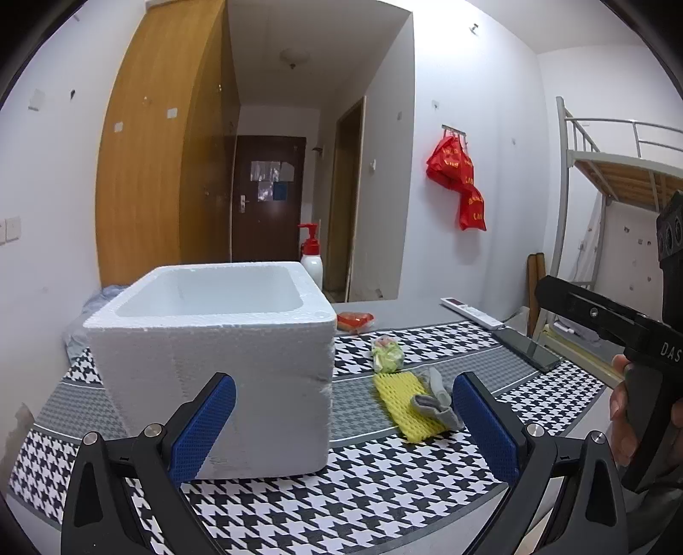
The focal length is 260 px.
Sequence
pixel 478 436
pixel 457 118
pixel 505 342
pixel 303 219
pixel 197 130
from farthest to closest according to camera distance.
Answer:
pixel 303 219 → pixel 457 118 → pixel 197 130 → pixel 505 342 → pixel 478 436

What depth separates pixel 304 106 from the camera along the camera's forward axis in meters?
3.167

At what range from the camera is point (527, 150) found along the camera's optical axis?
1.546 m

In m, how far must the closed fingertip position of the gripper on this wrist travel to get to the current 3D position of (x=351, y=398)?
0.212

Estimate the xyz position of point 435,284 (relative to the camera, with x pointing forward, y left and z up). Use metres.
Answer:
(1.632, -0.593, 0.079)

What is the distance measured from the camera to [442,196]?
4.748 feet

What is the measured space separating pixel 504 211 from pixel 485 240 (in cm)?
31.2

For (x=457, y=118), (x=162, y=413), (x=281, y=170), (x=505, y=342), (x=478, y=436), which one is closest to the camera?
(x=478, y=436)

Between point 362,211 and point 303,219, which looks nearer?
point 362,211

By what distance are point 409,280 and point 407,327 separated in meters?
1.074

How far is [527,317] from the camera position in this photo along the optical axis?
189.7 cm

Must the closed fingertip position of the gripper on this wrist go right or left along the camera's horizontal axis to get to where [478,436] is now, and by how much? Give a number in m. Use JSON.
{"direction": "right", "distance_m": 0.052}

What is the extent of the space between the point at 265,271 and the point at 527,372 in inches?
17.88

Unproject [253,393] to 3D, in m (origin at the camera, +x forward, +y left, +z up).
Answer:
(0.157, 0.059, -0.063)

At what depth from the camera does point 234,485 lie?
17.9cm

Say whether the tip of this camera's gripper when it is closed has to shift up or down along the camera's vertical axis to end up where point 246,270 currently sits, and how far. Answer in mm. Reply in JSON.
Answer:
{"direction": "up", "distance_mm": 64}

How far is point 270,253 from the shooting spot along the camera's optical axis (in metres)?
3.810

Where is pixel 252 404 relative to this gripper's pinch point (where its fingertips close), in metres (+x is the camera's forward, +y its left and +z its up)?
(0.028, 0.061, -0.037)

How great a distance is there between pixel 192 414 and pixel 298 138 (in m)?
4.100

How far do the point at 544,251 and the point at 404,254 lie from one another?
1.619 meters

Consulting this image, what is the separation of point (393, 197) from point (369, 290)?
0.727m

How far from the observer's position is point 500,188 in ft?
5.148

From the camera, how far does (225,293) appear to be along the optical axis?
28.0 cm

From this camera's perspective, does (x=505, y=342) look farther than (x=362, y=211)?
No

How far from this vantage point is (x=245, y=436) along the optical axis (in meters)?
0.167

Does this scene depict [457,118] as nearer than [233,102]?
Yes

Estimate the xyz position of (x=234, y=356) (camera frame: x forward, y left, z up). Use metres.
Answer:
(0.144, 0.065, -0.035)
